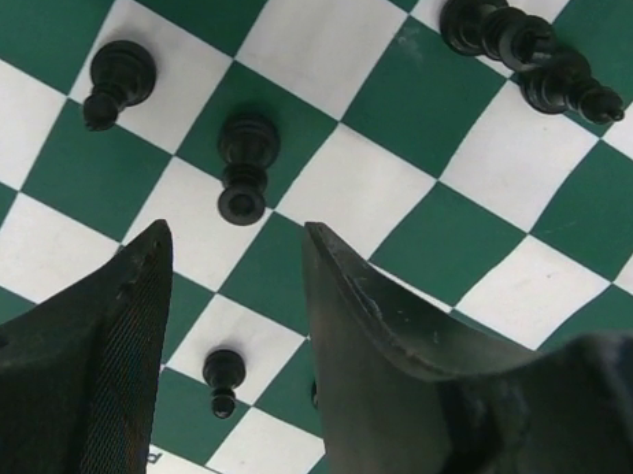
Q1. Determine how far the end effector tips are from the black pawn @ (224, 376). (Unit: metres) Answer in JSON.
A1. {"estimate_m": 0.08}

